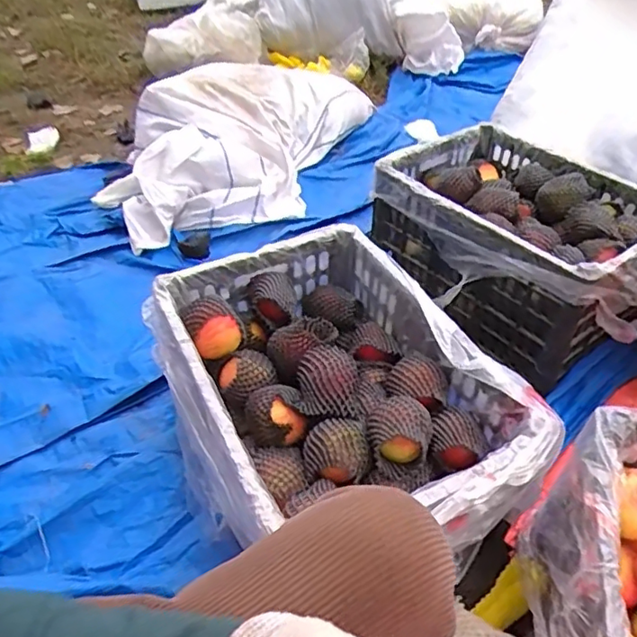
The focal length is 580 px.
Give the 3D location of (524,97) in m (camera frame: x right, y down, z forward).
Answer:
(0.507, -0.544, 1.420)

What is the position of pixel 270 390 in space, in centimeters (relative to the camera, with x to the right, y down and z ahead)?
(-6.5, 9.8, 78.0)

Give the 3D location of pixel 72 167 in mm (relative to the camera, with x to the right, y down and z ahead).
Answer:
(-818, -501, 1915)

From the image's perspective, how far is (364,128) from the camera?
182.2 cm

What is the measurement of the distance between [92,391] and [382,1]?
1755 millimetres

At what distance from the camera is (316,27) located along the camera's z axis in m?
2.14

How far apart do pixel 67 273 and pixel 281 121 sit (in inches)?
28.19

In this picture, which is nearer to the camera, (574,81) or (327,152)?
(574,81)

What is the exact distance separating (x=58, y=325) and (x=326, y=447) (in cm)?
90.5

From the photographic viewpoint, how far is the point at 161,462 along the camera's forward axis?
91.0cm

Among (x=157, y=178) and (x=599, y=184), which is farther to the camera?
(x=157, y=178)

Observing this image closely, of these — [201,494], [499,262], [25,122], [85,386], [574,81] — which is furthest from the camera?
[25,122]

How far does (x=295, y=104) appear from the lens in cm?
162.8

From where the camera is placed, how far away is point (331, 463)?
0.69m

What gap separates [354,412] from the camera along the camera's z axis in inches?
29.54

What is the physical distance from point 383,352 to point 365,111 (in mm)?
1154

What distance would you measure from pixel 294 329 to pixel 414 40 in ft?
5.98

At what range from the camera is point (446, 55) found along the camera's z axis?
88.80 inches

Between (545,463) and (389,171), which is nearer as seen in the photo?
(545,463)

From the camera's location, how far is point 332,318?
0.98 meters

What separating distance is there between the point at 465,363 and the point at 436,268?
429mm

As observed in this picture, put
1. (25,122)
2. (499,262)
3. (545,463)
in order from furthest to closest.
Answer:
(25,122) > (499,262) > (545,463)

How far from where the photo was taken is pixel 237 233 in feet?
4.86
